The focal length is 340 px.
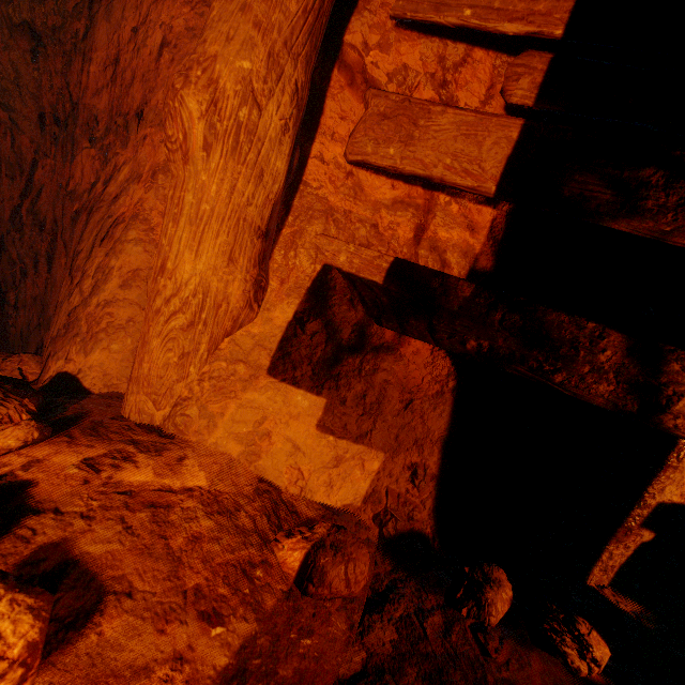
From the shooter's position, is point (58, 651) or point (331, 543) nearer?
point (58, 651)

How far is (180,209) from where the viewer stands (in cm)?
106

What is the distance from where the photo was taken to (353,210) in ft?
4.32

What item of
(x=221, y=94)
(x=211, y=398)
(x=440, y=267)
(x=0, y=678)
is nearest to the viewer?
(x=0, y=678)

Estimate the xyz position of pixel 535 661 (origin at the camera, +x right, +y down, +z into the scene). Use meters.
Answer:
(0.60, 0.99, 1.06)

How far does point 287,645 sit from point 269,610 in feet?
0.29

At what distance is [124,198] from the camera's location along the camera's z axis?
1700 mm

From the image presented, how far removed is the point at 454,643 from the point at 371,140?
1646 millimetres

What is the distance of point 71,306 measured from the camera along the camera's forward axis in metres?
1.62

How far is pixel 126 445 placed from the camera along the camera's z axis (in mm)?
1034

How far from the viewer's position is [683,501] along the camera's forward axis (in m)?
1.48

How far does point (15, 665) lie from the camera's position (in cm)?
53

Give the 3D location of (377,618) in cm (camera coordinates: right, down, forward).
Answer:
(10, 81, 101)

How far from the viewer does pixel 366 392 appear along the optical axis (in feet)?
4.14

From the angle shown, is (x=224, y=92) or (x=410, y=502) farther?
(x=410, y=502)

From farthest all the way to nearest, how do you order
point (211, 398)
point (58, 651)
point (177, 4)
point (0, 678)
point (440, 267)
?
point (177, 4) → point (440, 267) → point (211, 398) → point (58, 651) → point (0, 678)

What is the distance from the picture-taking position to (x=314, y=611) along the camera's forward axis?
886 mm

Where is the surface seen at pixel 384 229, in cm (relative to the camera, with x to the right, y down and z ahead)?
(16, -43, 132)

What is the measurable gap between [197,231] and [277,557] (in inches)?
38.3

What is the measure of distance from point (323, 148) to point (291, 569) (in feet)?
4.58

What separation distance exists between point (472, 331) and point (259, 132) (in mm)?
927

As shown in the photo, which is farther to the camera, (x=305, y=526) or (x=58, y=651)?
(x=305, y=526)

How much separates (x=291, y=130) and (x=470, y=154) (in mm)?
593
